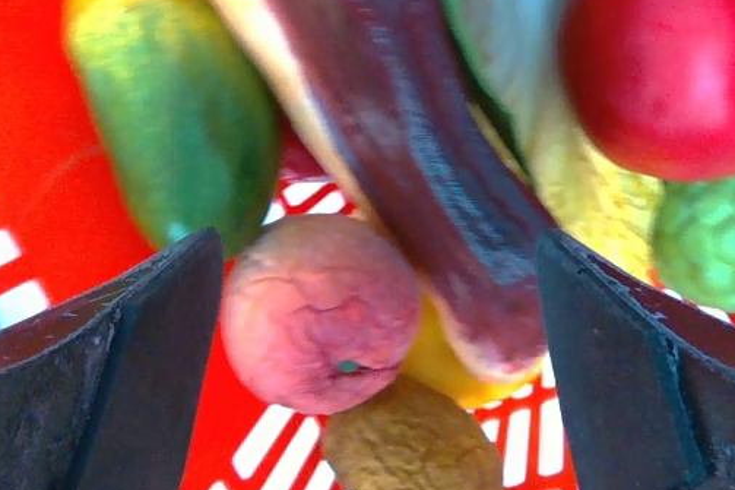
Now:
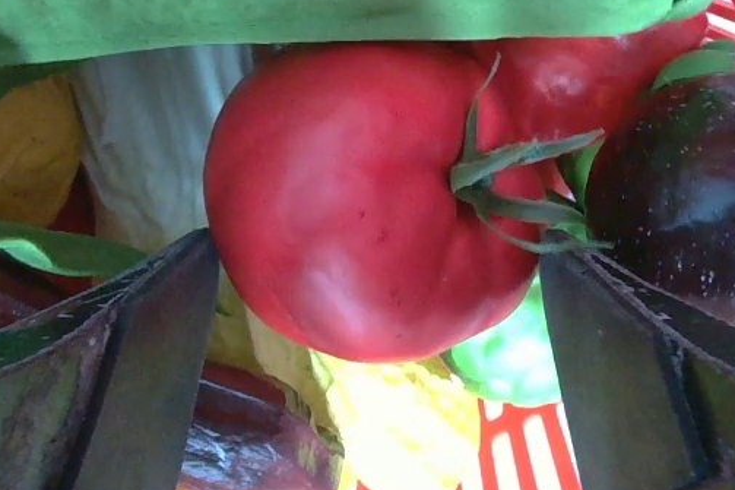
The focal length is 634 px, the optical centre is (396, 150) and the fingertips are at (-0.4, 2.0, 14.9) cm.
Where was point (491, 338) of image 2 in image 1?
[727, 217]
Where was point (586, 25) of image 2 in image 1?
out of view
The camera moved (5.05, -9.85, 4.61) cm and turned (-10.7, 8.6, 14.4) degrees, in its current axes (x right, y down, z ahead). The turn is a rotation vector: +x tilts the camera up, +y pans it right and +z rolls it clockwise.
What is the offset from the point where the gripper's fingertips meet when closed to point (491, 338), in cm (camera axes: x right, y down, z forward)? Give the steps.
Same point in image 1: (727, 217)
Lens distortion: small
Corrected for the turn = (727, 217) rotated by (10.7, -8.6, -14.4) degrees = (608, 30)
Shift in y = 30 - 338 = -308 px
Pixels from centre = 30 - 150 = -120 px
Depth = (focal length * move down - pixels from centre * move ahead) / shift = (634 * (-9.85) - (-120) * 4.61) / (-308) = (-6244.9 - (-553.2)) / (-308) = -5691.7 / (-308) = 18.5 cm
Right of the camera = (x - centre x) * depth / focal length = (491 - 396) * 18.5 / 634 = 2.8 cm
Down from the camera = (y - centre y) * depth / focal length = (338 - 150) * 18.5 / 634 = 5.5 cm
From the fingertips = (right, down, depth) - fingertips = (2.8, 5.5, 18.5) - (-0.4, 2.0, 14.9) = (3.2, 3.5, 3.6) cm
Between the fingers? no
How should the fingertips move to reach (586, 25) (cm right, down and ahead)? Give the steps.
Same point in image 1: out of view, so can't triangulate
Depth ≈ 13.8 cm
Right of the camera = (x - centre x) * depth / focal length = (586 - 396) * 13.8 / 634 = 4.1 cm
Down from the camera = (y - centre y) * depth / focal length = (25 - 150) * 13.8 / 634 = -2.7 cm
From the fingertips = (right, down, depth) - fingertips = (4.1, -2.7, 13.8) - (-0.4, 2.0, 14.9) = (4.5, -4.7, -1.1) cm
Between the fingers? no
